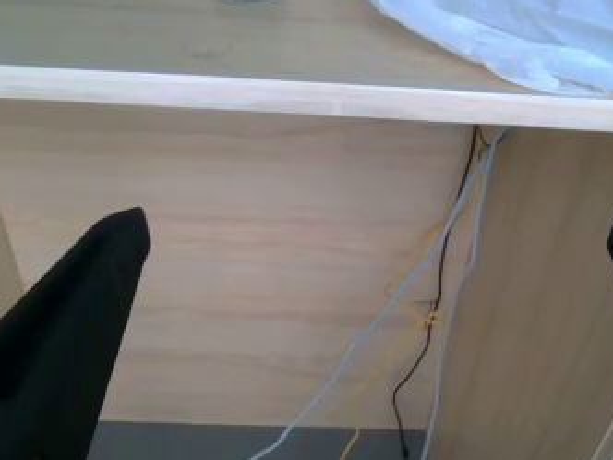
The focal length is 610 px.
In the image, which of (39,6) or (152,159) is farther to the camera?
(152,159)

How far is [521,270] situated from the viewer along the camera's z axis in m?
0.712

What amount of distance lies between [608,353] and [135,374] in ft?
2.860

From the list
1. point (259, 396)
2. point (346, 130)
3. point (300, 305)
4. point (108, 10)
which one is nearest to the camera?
point (108, 10)

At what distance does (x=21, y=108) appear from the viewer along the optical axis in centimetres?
83.5

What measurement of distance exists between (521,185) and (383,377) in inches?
21.02

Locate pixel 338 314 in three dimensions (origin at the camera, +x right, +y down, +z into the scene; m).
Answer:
(0.054, 0.148, 1.034)

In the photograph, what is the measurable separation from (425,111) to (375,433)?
0.982 metres

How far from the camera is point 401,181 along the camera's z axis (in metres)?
0.878

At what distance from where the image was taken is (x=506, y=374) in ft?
2.455

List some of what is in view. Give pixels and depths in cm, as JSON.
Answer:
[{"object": "counter", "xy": [119, 19], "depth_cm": 39.2}]

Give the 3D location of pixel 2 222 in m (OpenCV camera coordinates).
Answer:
(-0.462, -0.010, 0.936)

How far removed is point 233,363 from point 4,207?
0.462 metres

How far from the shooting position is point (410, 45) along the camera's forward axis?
14.35 inches

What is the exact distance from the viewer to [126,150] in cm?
86.8

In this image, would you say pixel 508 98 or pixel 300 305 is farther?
pixel 300 305

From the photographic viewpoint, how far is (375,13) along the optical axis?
41.9 centimetres

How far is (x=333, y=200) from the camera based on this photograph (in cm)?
90.2
